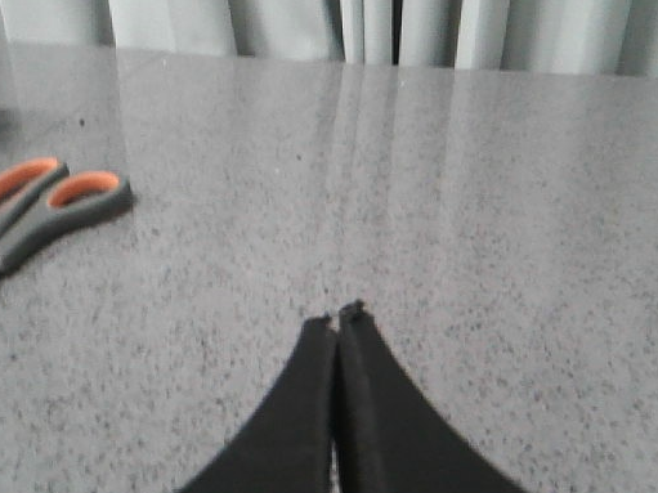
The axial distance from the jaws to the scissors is 21.1cm.
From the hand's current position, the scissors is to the left.
